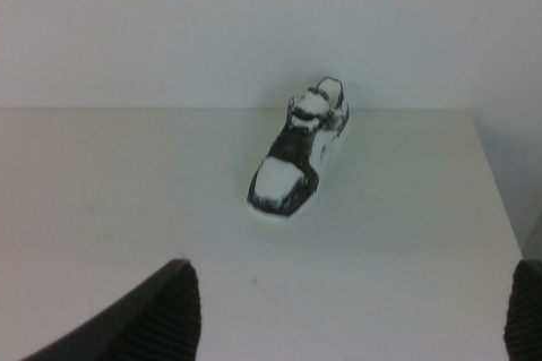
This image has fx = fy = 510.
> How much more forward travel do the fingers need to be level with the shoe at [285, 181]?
31.5 cm.
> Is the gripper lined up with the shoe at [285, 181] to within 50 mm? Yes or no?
No.
